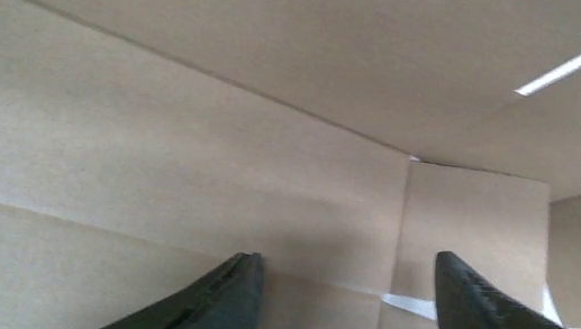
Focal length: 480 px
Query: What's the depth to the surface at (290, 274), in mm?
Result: 161 millimetres.
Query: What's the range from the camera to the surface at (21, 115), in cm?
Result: 14.9 centimetres.
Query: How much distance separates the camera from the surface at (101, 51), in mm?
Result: 159 millimetres.
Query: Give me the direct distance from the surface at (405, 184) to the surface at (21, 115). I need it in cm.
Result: 12.5 centimetres.
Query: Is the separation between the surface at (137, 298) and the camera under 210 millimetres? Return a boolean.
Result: True
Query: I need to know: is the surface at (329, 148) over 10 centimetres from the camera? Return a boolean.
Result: True
